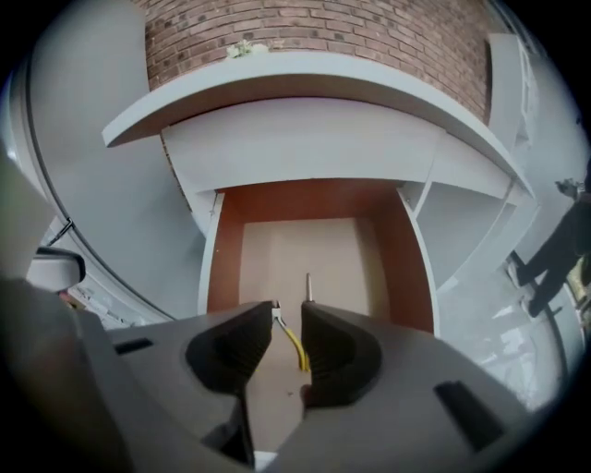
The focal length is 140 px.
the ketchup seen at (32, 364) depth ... not found
the spot at (411, 205) or the spot at (269, 243) nearer camera ... the spot at (411, 205)
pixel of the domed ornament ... no domed ornament visible
the spot at (212, 186) range from camera ... 13.6 cm
spatial distance the spot at (312, 285) to the drawer seen at (231, 269) ... 14.1 cm
